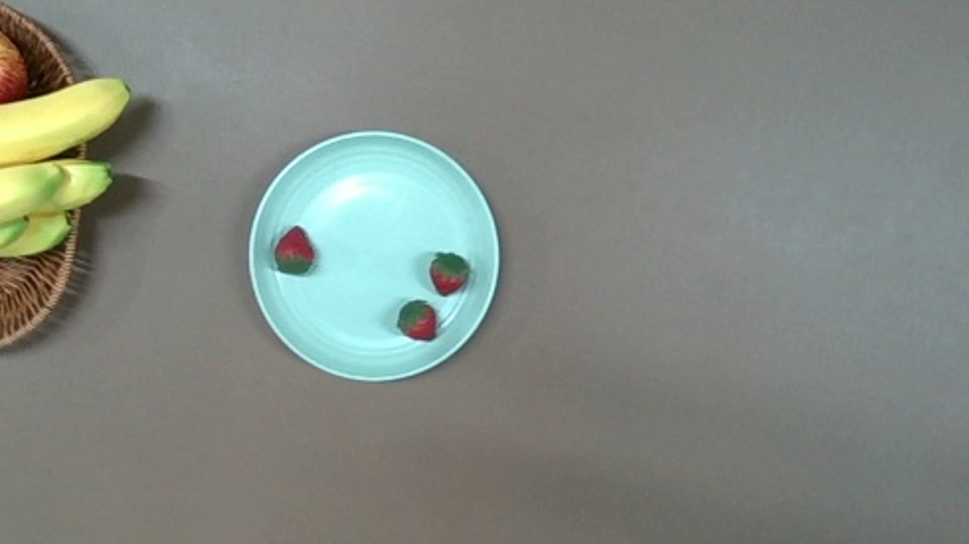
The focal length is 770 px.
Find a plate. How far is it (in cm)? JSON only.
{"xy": [380, 200], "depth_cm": 62.5}
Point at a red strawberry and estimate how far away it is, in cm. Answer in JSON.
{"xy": [416, 321], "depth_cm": 61.7}
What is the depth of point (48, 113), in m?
0.545
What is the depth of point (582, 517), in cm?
67.6
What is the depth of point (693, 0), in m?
0.601
